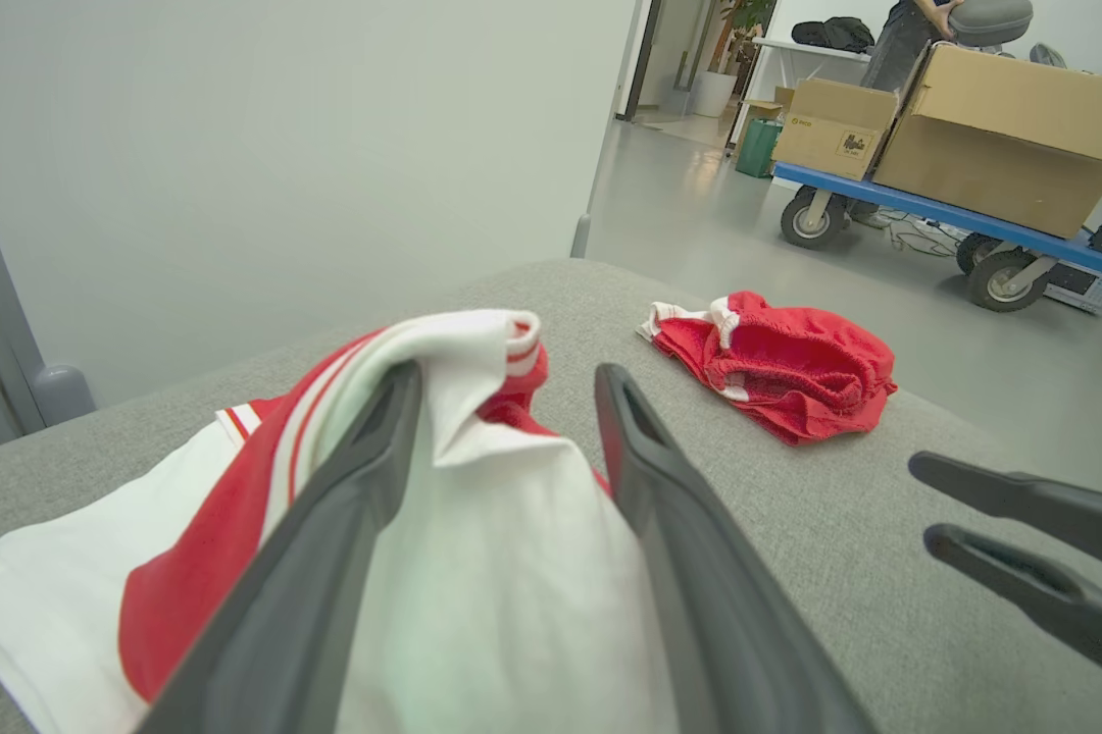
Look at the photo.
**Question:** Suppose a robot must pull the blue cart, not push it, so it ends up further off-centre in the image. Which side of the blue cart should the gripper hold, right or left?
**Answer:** Right

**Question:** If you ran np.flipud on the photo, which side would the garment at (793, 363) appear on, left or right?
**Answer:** Right

